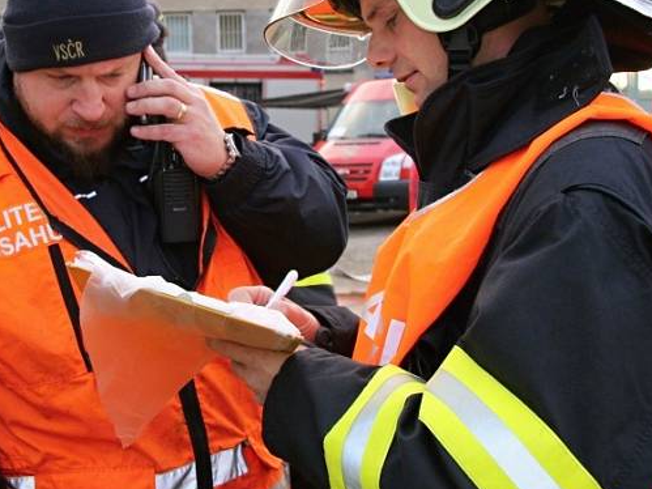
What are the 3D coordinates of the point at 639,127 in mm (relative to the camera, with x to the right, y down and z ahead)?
(472, -176, 1546)

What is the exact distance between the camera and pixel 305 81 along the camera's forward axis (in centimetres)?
3132

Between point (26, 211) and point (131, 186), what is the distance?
0.25 metres

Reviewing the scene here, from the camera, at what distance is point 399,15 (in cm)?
177

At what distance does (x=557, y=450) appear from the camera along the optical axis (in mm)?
1314

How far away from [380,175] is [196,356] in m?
13.0

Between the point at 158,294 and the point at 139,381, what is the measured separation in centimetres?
31

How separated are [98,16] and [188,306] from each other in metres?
0.98

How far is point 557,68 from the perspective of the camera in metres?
1.58

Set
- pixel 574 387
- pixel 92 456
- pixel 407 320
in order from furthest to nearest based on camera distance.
1. pixel 92 456
2. pixel 407 320
3. pixel 574 387

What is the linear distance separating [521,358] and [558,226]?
0.59 ft

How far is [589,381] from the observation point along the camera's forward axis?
131 cm

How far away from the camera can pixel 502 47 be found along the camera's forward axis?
1.68 meters

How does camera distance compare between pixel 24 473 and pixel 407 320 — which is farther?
pixel 24 473

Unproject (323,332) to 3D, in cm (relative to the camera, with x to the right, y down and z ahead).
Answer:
(-1, 19, 222)

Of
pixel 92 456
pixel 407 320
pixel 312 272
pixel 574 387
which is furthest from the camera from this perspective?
pixel 312 272

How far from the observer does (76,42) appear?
7.38ft

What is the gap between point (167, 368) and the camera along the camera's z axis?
70.1 inches

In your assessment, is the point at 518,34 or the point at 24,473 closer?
the point at 518,34

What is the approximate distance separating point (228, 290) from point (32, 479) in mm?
575

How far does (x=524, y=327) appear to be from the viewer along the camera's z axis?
133 centimetres

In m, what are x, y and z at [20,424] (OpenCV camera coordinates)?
(-0.63, 0.37, 2.19)

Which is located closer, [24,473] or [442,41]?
[442,41]
